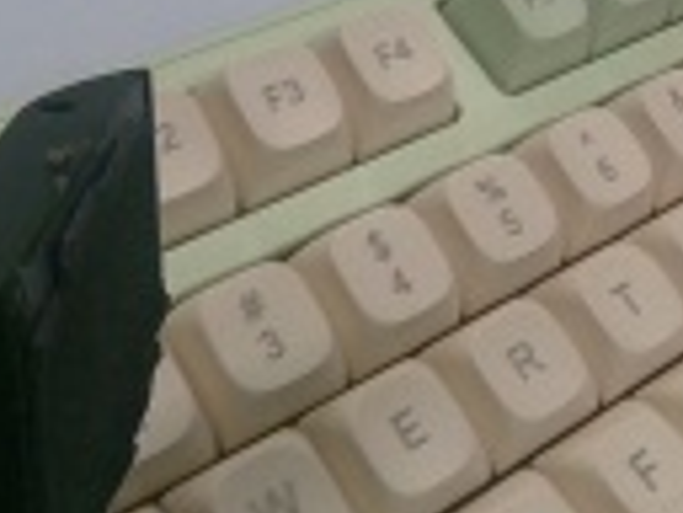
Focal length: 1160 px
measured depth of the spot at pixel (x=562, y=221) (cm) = 16.3
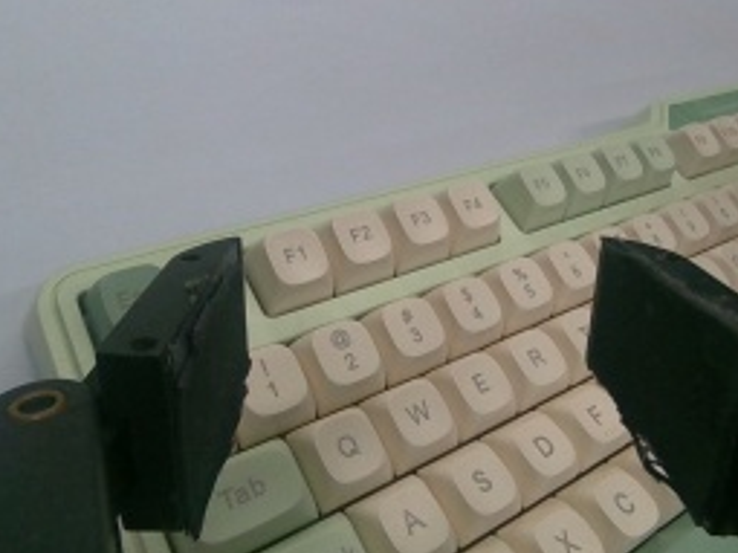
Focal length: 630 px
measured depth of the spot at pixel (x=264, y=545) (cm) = 12.0
